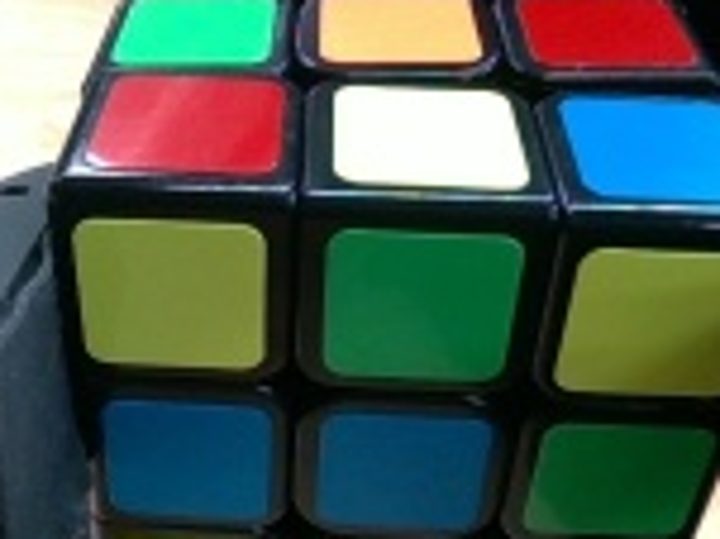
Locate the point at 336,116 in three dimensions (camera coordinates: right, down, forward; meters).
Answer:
(-0.002, -0.013, 0.087)

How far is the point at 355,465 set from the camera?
0.094 meters

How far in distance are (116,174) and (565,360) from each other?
3.9 cm

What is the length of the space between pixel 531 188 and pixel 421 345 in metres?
0.016

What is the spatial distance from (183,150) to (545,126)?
0.030 meters

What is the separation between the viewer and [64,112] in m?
0.455

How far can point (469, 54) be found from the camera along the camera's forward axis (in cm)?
9.5

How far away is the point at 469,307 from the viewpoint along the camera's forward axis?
8.4 centimetres

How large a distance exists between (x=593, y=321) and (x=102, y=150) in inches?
1.65

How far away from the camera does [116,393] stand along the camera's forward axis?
0.293 ft

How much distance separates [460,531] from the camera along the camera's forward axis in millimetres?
99

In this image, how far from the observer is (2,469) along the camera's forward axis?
0.238 ft

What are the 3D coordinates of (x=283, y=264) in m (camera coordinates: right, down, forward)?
(-0.006, 0.000, 0.081)

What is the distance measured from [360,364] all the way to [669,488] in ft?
0.104

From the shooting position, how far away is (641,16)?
103mm

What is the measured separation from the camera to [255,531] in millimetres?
98

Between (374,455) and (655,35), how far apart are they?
47mm

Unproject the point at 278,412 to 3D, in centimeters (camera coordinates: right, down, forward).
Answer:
(-0.7, 1.2, 9.0)
